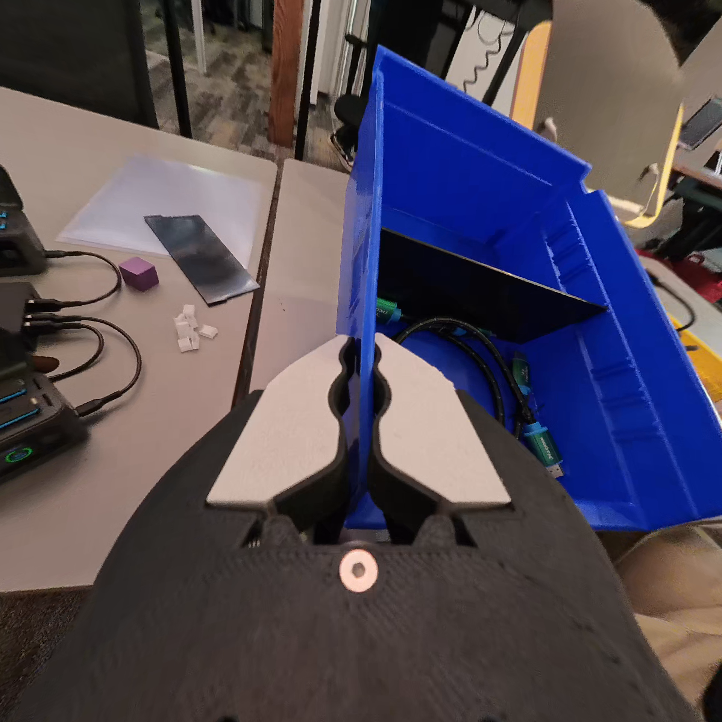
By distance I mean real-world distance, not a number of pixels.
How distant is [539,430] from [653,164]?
61.1cm

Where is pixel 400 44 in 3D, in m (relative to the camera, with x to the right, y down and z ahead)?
(0.215, -1.733, 1.659)

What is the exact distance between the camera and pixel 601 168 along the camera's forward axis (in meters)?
0.500

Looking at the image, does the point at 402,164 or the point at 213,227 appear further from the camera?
the point at 213,227

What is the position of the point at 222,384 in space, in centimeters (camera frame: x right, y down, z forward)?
(-14.3, 2.4, 31.2)

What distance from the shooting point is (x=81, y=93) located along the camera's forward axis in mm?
730

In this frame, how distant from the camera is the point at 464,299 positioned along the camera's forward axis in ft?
0.751

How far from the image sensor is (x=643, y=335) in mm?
207

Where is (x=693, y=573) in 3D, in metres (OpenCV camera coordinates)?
(0.386, 0.247, 0.352)

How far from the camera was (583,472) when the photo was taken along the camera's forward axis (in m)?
0.220

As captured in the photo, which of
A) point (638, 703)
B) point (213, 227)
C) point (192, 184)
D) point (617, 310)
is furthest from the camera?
point (192, 184)

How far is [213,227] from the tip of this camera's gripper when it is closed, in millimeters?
440

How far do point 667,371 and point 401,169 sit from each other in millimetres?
249

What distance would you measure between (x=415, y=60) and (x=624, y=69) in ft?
5.501

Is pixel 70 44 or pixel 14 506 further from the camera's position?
pixel 70 44

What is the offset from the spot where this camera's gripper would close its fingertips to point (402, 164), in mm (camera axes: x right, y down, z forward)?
(36, -161, 121)

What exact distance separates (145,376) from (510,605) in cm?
34.0

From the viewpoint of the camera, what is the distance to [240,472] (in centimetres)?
6.9

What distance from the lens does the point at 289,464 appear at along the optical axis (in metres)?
0.071

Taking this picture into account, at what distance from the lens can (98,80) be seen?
2.373 ft

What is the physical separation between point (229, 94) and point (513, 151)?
12.463ft

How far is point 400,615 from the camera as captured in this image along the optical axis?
0.044 m

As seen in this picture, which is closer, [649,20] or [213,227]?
[213,227]

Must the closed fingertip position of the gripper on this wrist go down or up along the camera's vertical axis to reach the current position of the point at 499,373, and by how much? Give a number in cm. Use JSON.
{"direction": "down", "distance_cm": 2.1}

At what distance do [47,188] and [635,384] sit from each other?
0.696 meters

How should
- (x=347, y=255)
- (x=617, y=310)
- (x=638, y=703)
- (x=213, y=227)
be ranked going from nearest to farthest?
(x=638, y=703) → (x=347, y=255) → (x=617, y=310) → (x=213, y=227)

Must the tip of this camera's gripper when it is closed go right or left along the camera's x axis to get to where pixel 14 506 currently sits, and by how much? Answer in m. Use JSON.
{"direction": "left", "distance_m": 0.241}
